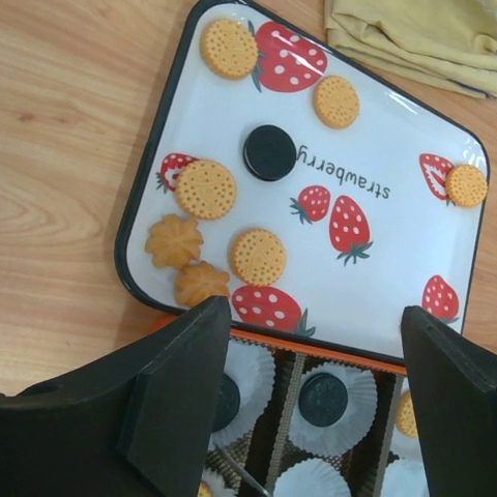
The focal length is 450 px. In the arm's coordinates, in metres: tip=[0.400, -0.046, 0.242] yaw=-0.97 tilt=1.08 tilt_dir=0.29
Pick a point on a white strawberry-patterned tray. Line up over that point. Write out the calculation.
White strawberry-patterned tray: pixel (358, 211)
Going straight down, the gripper lands at: (168, 305)
Gap right in the picture ≈ 0.173 m
Gap up in the picture ≈ 0.093 m
Picture right, in the arm's axes = (cos(yaw), sin(yaw)) = (cos(-0.97), sin(-0.97)) = (0.565, -0.825)
Picture up, in the arm's axes = (-sin(yaw), cos(yaw)) = (0.825, 0.565)
Move = gap right * picture right + gap up * picture up = 0.173 * (0.565, -0.825) + 0.093 * (0.825, 0.565) = (0.174, -0.090) m
Target = tip + move = (0.400, -0.046) + (0.174, -0.090) = (0.574, -0.136) m
Length of the move = sqrt(0.174^2 + (-0.090)^2) = 0.196 m
Lined up already (within 0.02 m)? 0.196 >= 0.02, so no
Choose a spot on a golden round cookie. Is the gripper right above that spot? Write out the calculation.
Golden round cookie: pixel (206, 192)
Going straight down, the gripper lands at: (168, 305)
Gap right in the picture ≈ 0.021 m
Gap up in the picture ≈ 0.089 m
Picture right, in the arm's axes = (cos(yaw), sin(yaw)) = (cos(-0.97), sin(-0.97)) = (0.565, -0.825)
Picture up, in the arm's axes = (-sin(yaw), cos(yaw)) = (0.825, 0.565)
Move = gap right * picture right + gap up * picture up = 0.021 * (0.565, -0.825) + 0.089 * (0.825, 0.565) = (0.085, 0.033) m
Target = tip + move = (0.400, -0.046) + (0.085, 0.033) = (0.485, -0.013) m
Length of the move = sqrt(0.085^2 + 0.033^2) = 0.091 m
Lined up (within 0.02 m)? 0.091 >= 0.02, so no
